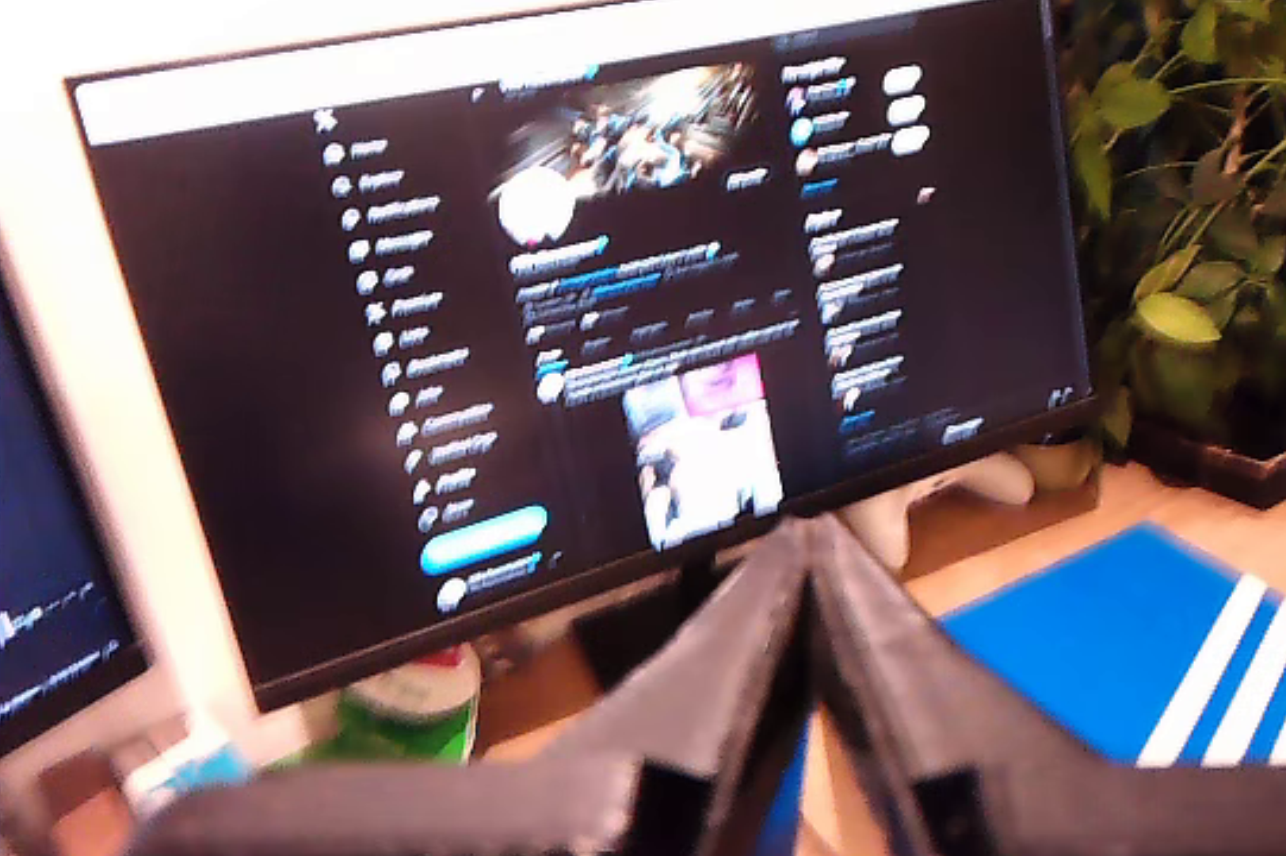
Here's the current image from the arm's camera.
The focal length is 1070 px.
To push the leafy plant off the nearer of the photo's left and right edges, which side of it do I poke, left or right?
Left.
If the leafy plant and the dark monitor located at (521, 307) were packed into a tray keeping their left-to-right order from the photo, which end would the leafy plant go in, right or left?
Right.
Cropping slivers off the image's upper edge, which object is lost sooner, the dark monitor or the leafy plant?
The leafy plant.
